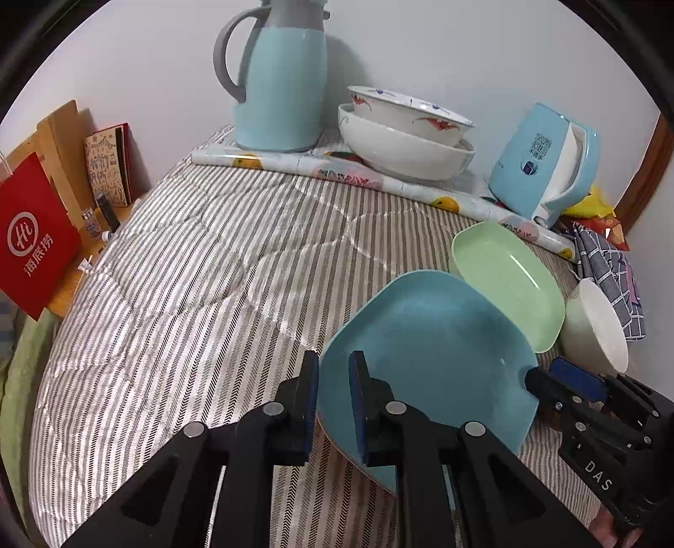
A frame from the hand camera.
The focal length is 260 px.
- What's the depth to the point at (x=250, y=366) in inches?
- 6.3 inches
- What's the distance to the point at (x=252, y=155) from the camera position in inches?
- 10.7 inches
- camera to the point at (x=326, y=148) distance pls
Use inches.
- 13.5 inches
- Range to the point at (x=302, y=306) in inches?
- 7.5 inches
- Can you tell if the point at (x=236, y=171) is more than 20 inches away from the camera? Return a boolean.
- False
- how far is the point at (x=316, y=255) from the point at (x=326, y=148) in real life
Use inches.
- 8.6 inches
